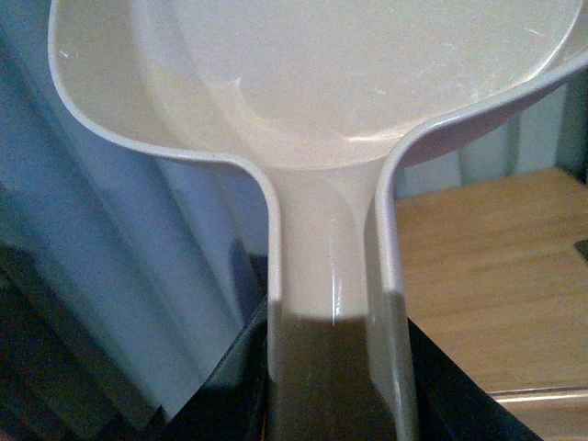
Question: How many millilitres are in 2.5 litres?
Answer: There are 2,500 millilitres in 2.5 litres.

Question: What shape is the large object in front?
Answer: It is wide and flared at the top and narrows to a slim neck below.

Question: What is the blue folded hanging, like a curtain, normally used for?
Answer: Blocking light or giving privacy

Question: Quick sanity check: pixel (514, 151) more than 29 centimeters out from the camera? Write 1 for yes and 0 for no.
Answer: 1

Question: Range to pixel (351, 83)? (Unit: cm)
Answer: 16.6 centimeters

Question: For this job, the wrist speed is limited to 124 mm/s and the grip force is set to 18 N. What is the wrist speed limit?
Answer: The wrist speed limit is 124 mm/s.

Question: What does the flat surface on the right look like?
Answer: It is a light brown surface that looks like wood.

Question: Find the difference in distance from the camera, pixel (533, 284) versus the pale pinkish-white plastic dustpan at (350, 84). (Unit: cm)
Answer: 28.2 centimeters

